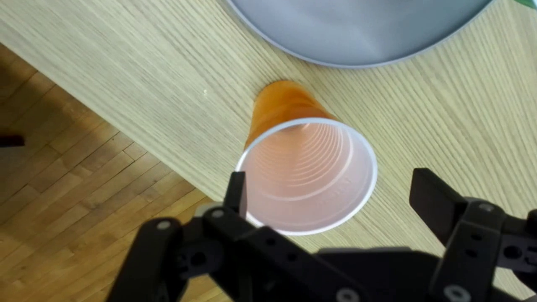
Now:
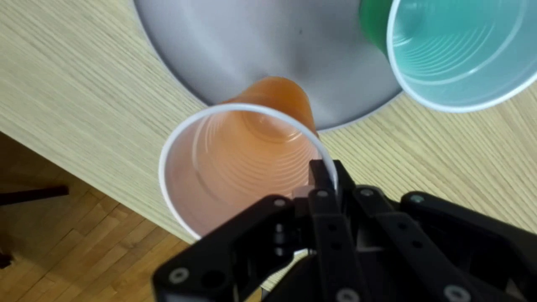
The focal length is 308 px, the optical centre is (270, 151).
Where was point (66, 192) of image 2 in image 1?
[21, 143]
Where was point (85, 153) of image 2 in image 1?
[87, 68]
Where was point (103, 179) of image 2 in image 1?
[106, 102]
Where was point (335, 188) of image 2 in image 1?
on the gripper
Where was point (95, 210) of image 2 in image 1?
[54, 165]
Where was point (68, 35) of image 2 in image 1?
out of view
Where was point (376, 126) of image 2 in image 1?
[417, 71]
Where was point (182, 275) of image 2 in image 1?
on the gripper
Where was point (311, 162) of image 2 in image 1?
moved
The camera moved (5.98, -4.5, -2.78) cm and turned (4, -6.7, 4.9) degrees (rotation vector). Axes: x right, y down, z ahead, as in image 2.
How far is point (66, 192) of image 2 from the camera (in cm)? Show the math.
In image 1: (21, 143)
Lens distortion: small
Without the rotation = (21, 143) rotated by (-4, 6.7, -4.9) degrees = (76, 182)
Disparity in x = 76 - 66 = 10 px
Pixels from centre = 76 - 270 = -194 px
Depth = (focal length * move right - pixels from centre * move ahead) / disparity = (308 * 5.98 - (-194) * (-2.78)) / 10 = (1841.84 - 539.32) / 10 = 1302.52 / 10 = 130.3 cm
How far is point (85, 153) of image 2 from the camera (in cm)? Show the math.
In image 1: (87, 68)
Lens distortion: small
Without the rotation = (87, 68) rotated by (-4, 6.7, -4.9) degrees = (130, 108)
Disparity in x = 130 - 85 = 45 px
Pixels from centre = 130 - 270 = -140 px
Depth = (focal length * move right - pixels from centre * move ahead) / disparity = (308 * 5.98 - (-140) * (-2.78)) / 45 = (1841.84 - 389.2) / 45 = 1452.64 / 45 = 32.3 cm
